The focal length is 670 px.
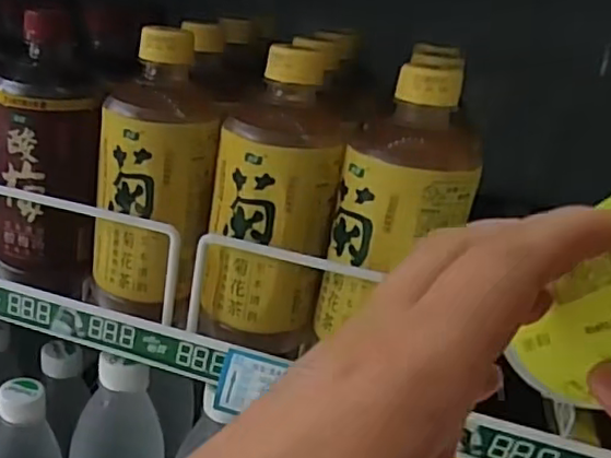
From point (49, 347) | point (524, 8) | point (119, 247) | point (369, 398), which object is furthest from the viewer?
point (524, 8)

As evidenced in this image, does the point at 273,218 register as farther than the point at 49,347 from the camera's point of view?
No

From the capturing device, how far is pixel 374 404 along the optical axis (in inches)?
5.89

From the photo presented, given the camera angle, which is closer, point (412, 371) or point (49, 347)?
point (412, 371)

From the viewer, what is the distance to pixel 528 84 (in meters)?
0.906

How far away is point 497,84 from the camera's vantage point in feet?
3.014

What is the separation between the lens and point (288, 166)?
13.70 inches

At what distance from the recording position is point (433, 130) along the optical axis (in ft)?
1.175

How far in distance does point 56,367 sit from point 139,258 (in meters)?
0.166

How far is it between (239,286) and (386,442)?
9.25 inches

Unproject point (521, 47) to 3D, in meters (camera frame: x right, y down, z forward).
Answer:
(0.260, -0.223, 0.896)

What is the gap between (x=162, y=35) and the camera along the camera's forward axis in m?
0.362

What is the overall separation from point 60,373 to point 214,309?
0.177m

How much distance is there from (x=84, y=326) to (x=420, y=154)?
214mm

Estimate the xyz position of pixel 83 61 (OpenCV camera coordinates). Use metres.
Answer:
(-0.138, -0.105, 0.403)

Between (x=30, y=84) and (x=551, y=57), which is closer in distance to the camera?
(x=30, y=84)

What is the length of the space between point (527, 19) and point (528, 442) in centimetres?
65.5

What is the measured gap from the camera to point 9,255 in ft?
1.307

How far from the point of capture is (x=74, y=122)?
0.373 meters

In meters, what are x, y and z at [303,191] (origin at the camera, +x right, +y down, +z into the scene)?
(-0.002, -0.019, 0.357)

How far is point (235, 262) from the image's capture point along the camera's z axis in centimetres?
37.1

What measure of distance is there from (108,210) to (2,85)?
0.312 ft

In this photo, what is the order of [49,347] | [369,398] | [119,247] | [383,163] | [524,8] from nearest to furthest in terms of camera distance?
1. [369,398]
2. [383,163]
3. [119,247]
4. [49,347]
5. [524,8]
